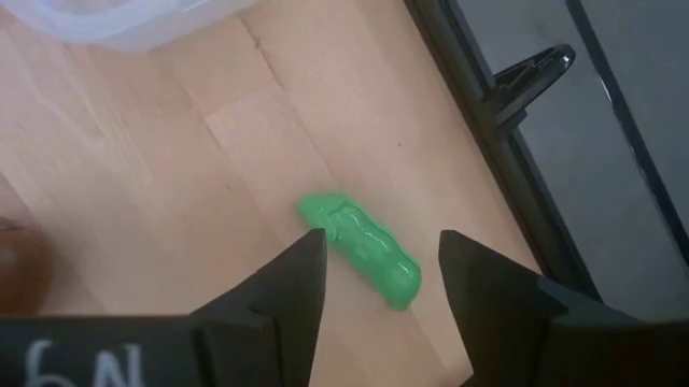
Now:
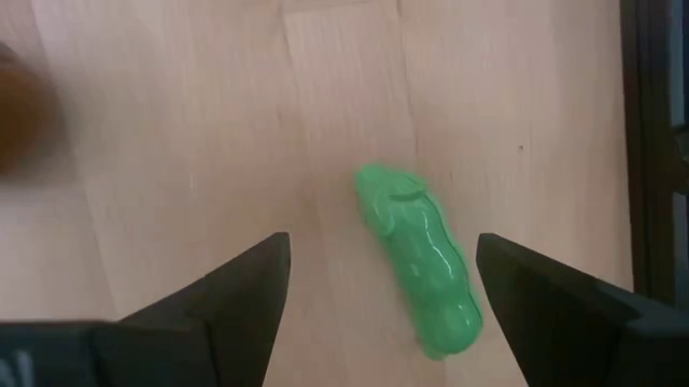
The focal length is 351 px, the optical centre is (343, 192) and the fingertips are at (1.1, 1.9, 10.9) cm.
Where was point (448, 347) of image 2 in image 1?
[406, 297]
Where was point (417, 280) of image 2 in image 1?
[366, 260]
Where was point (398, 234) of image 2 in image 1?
[341, 235]
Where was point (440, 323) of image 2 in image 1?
[393, 282]
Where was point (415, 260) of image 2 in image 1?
[360, 249]
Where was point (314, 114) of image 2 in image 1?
[252, 176]
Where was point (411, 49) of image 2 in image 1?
[300, 107]
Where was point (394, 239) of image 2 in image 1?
[340, 239]
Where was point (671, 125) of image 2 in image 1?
[477, 98]
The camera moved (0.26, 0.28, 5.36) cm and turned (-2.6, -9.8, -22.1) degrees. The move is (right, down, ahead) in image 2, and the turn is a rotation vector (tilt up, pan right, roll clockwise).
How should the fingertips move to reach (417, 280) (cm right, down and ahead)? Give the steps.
Same point in image 1: (366, 260)
Lens distortion: small
Without the rotation = (366, 260) rotated by (2.6, 9.8, 22.1) degrees = (401, 260)
Parallax in y = 260 − 280 = -20 px
Pixels from centre = 260 − 192 = 68 px
Depth = (focal length × move down − pixels from centre × move ahead) ÷ parallax = (351 × 0.28 − 68 × 5.36) ÷ (-20) = (98.28 − 364.48) ÷ (-20) = -266.2 ÷ (-20) = 13.3 cm
Right of the camera = (x − centre x) × depth ÷ focal length = (417 − 343) × 13.3 ÷ 351 = 2.8 cm
Down from the camera = (y − centre y) × depth ÷ focal length = (280 − 192) × 13.3 ÷ 351 = 3.3 cm
Offset = (right, down, depth) − fingertips = (2.8, 3.3, 13.3) − (1.1, 1.9, 10.9) = (1.7, 1.4, 2.4) cm
If I closed now, would that point be between the fingertips? no
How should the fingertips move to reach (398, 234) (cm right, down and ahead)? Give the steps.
Same point in image 1: (341, 235)
Lens distortion: small, but the point shifts too little to triangulate reliably
Estimated depth ≈ 12.8 cm
Right of the camera = (x − centre x) × depth ÷ focal length = (398 − 343) × 12.8 ÷ 351 = 2.0 cm
Down from the camera = (y − centre y) × depth ÷ focal length = (234 − 192) × 12.8 ÷ 351 = 1.5 cm
Offset = (right, down, depth) − fingertips = (2.0, 1.5, 12.8) − (1.1, 1.9, 10.9) = (0.9, -0.4, 1.9) cm
If I closed now, would that point be between the fingertips? no
